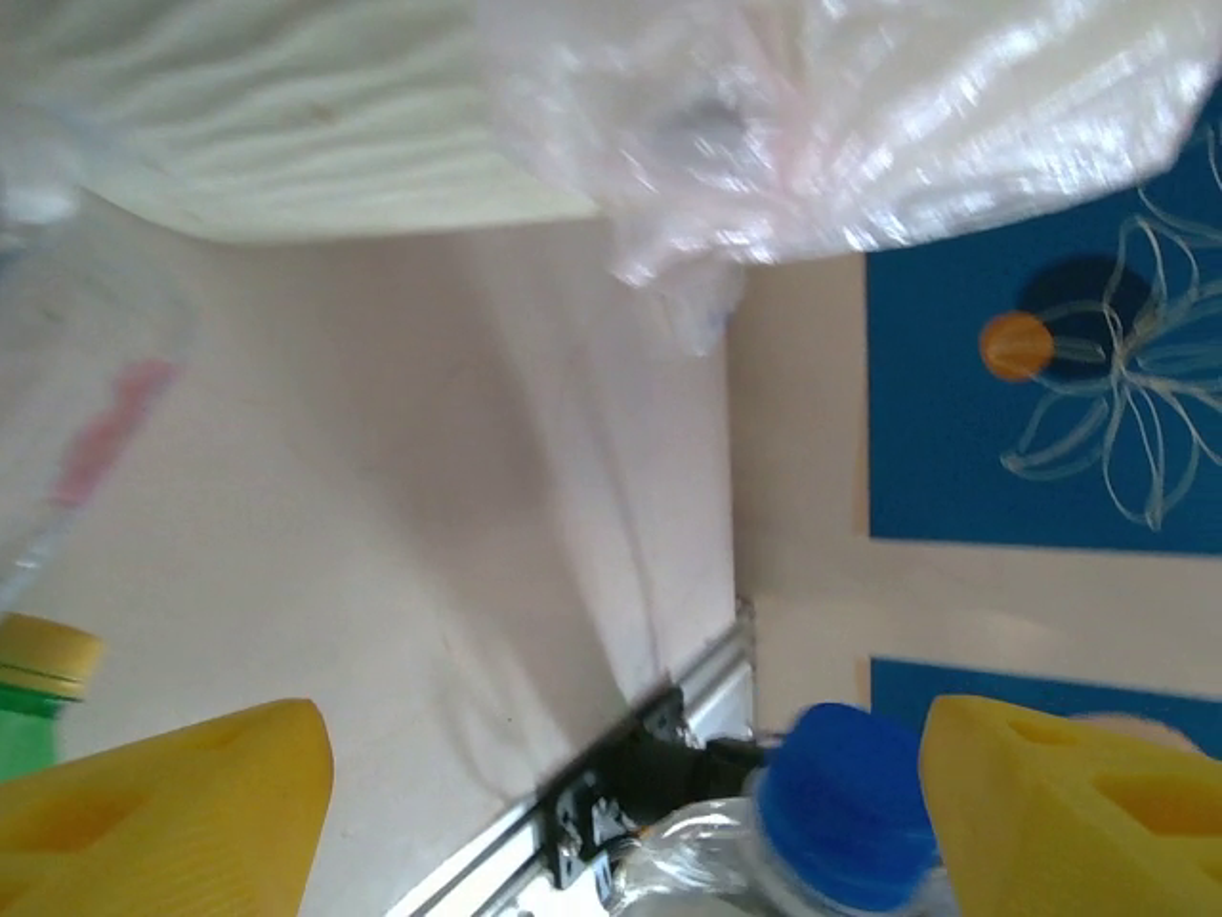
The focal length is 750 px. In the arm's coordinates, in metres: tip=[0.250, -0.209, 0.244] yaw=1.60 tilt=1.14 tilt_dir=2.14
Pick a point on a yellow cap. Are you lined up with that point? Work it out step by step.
Yellow cap: at (42, 656)
Spot straight below the gripper: left of the picture
Error right in the picture: about 0.019 m
Error up in the picture: about -0.013 m
Picture right, in the arm's axes = (cos(yaw), sin(yaw)) = (cos(1.60), sin(1.60)) = (-0.029, 1.000)
Picture up, in the arm's axes = (-sin(yaw), cos(yaw)) = (-1.000, -0.029)
Move = error right * picture right + error up * picture up = 0.019 * (-0.029, 1.000) + (-0.013) * (-1.000, -0.029) = (0.012, 0.019) m
New position = tip + move = (0.250, -0.209) + (0.012, 0.019) = (0.262, -0.190) m
Length of the move = sqrt(0.012^2 + 0.019^2) = 0.022 m
Lined up (within 0.02 m)? 0.022 >= 0.02, so no
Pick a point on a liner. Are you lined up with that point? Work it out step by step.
Liner: at (860, 134)
Spot straight below the gripper: left of the picture
Error right in the picture: about 0.048 m
Error up in the picture: about 0.091 m
Picture right, in the arm's axes = (cos(yaw), sin(yaw)) = (cos(1.60), sin(1.60)) = (-0.029, 1.000)
Picture up, in the arm's axes = (-sin(yaw), cos(yaw)) = (-1.000, -0.029)
Move = error right * picture right + error up * picture up = 0.048 * (-0.029, 1.000) + 0.091 * (-1.000, -0.029) = (-0.092, 0.045) m
New position = tip + move = (0.250, -0.209) + (-0.092, 0.045) = (0.158, -0.164) m
Length of the move = sqrt((-0.092)^2 + 0.045^2) = 0.102 m
Lined up (within 0.02 m)? 0.102 >= 0.02, so no
